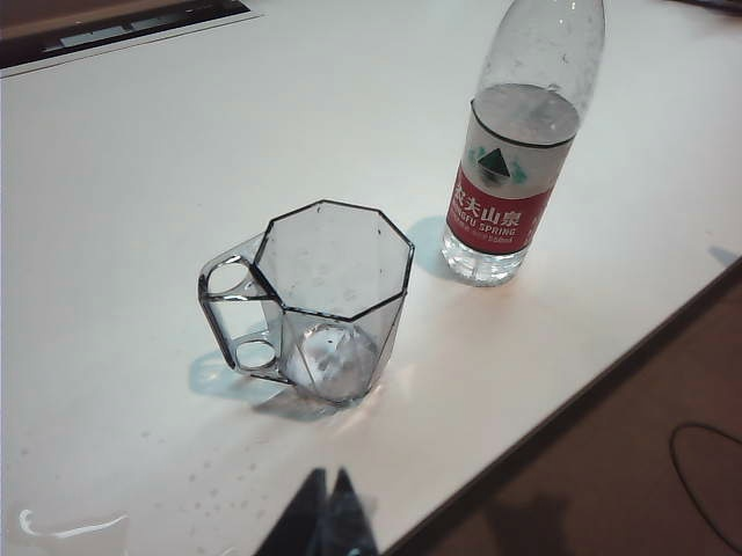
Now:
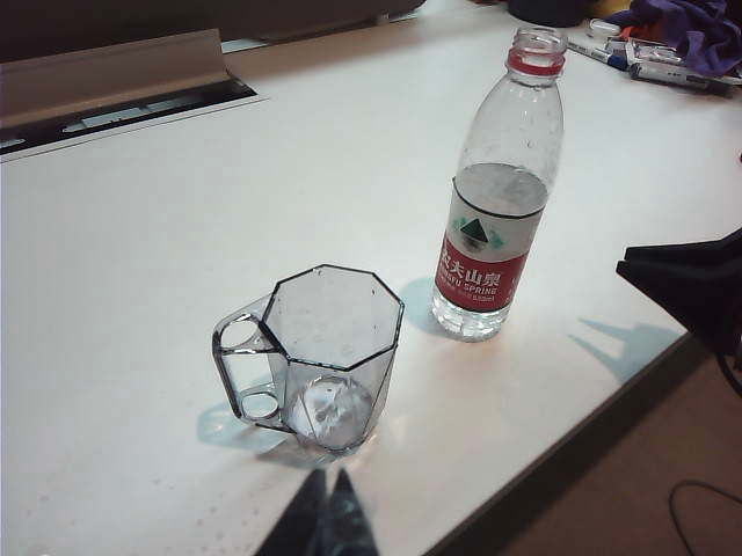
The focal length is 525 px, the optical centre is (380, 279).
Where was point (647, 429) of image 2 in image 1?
[651, 372]
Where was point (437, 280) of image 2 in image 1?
[449, 219]
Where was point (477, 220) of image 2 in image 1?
[498, 150]
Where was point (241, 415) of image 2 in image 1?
[235, 365]
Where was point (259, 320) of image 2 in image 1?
[250, 263]
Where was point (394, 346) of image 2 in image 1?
[403, 294]
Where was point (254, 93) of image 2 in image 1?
[247, 9]
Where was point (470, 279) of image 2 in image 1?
[486, 218]
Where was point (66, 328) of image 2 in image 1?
[45, 268]
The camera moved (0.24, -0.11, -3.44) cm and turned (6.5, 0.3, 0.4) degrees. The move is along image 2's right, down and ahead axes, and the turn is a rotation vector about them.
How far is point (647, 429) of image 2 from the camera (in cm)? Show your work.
In image 1: (651, 372)
Lens distortion: small
Without the rotation = (651, 372) rotated by (-6.5, -0.3, -0.4) degrees = (656, 433)
Shift in x = 656 − 647 = 9 px, too small to triangulate
Estimated depth ≈ 119.6 cm
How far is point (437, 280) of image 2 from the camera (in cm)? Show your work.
In image 1: (449, 219)
Lens distortion: small
Without the rotation = (449, 219) rotated by (-6.5, -0.3, -0.4) degrees = (446, 278)
Shift in x = 446 − 437 = 9 px, too small to triangulate
Estimated depth ≈ 41.1 cm
